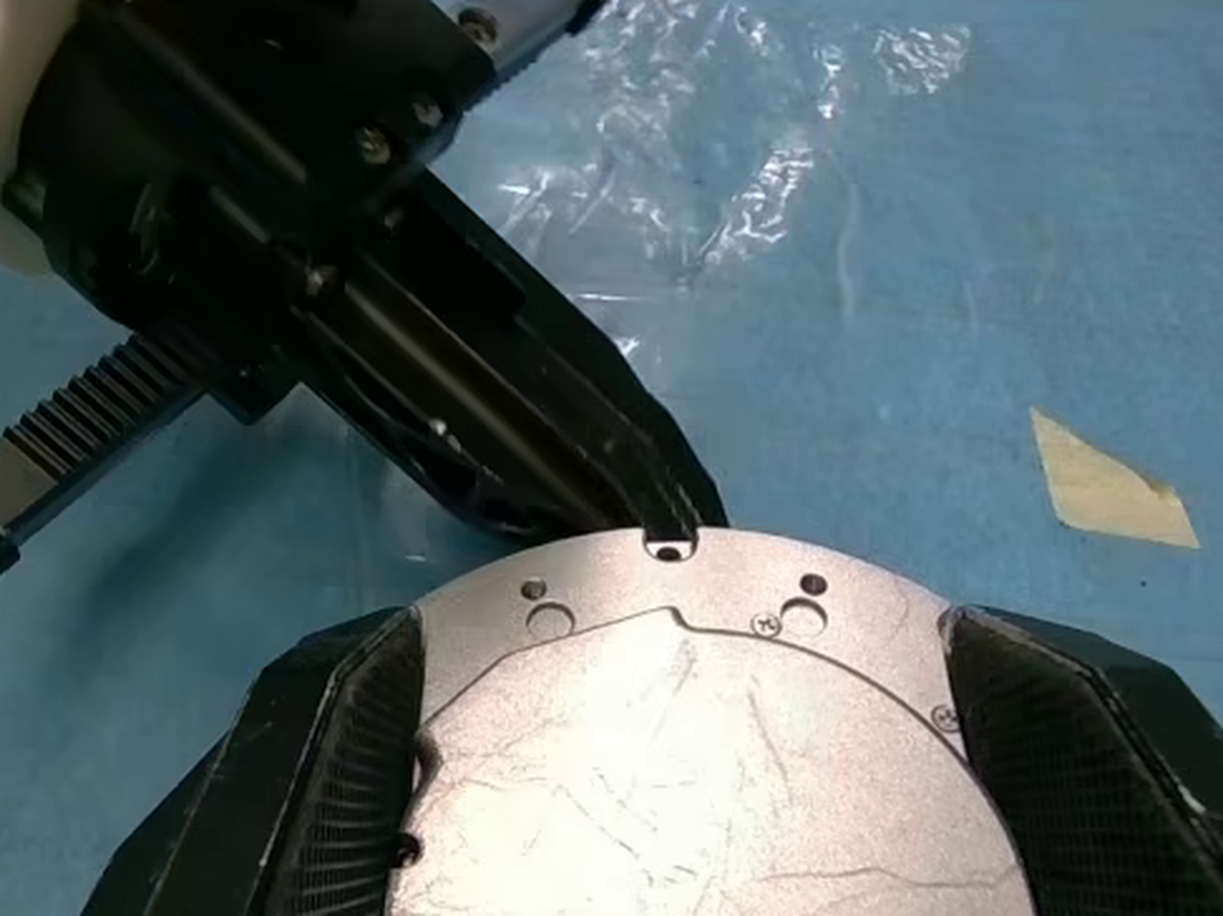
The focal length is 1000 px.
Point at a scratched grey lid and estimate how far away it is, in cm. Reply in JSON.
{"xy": [713, 904], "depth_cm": 8.0}
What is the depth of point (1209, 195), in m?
0.241
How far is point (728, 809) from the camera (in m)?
0.086
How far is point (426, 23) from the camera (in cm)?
12.3
